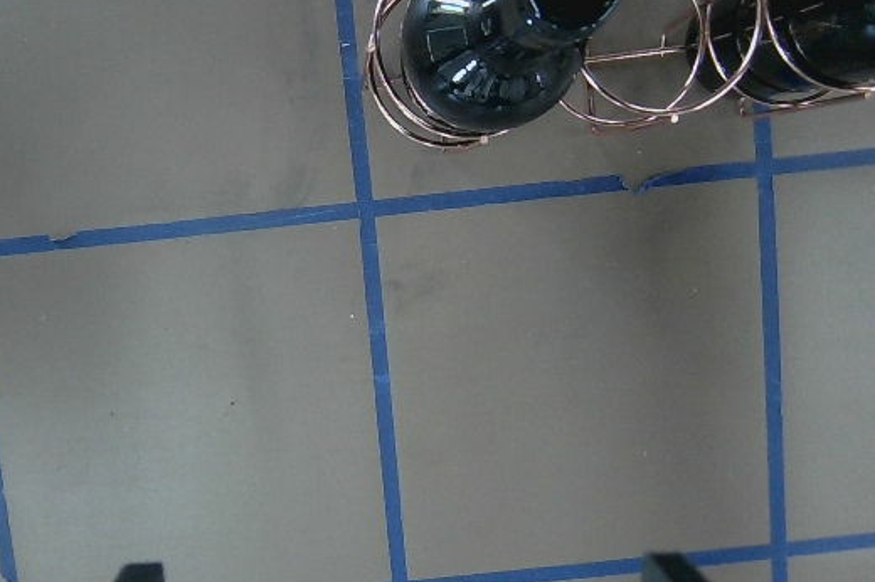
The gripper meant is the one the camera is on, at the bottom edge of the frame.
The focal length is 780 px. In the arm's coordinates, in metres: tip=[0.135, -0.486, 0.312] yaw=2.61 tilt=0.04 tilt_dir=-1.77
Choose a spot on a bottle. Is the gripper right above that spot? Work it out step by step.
Bottle: at (483, 0)
Going straight down, the gripper lands at: (369, 355)
Gap right in the image ~ 0.038 m
Gap up in the image ~ 0.154 m
Image right, in the arm's axes = (cos(yaw), sin(yaw)) = (cos(2.61), sin(2.61)) = (-0.862, 0.507)
Image up, in the arm's axes = (-sin(yaw), cos(yaw)) = (-0.507, -0.862)
Move = gap right * image right + gap up * image up = 0.038 * (-0.862, 0.507) + 0.154 * (-0.507, -0.862) = (-0.111, -0.113) m
Goal = tip + move = (0.135, -0.486) + (-0.111, -0.113) = (0.024, -0.599) m
Distance to move = sqrt((-0.111)**2 + (-0.113)**2) = 0.158 m
Lined up (within 0.02 m)? 0.158 >= 0.02, so no
